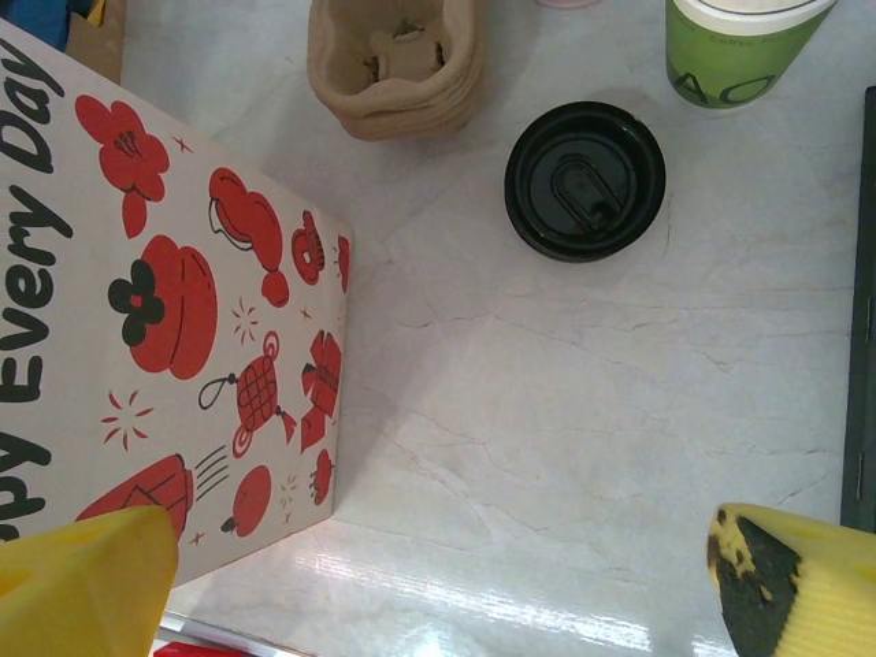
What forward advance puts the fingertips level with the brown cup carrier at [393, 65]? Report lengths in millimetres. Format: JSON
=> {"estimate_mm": 336}
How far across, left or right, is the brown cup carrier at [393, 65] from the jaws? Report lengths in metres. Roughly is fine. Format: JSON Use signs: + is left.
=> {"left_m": 0.03}
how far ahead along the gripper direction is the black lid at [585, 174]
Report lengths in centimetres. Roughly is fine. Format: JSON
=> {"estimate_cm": 27}
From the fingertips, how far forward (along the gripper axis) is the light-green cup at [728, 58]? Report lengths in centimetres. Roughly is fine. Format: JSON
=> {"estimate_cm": 23}
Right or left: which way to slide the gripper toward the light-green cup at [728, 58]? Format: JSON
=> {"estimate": "right"}
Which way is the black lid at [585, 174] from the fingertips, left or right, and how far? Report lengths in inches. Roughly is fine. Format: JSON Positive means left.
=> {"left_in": -4}
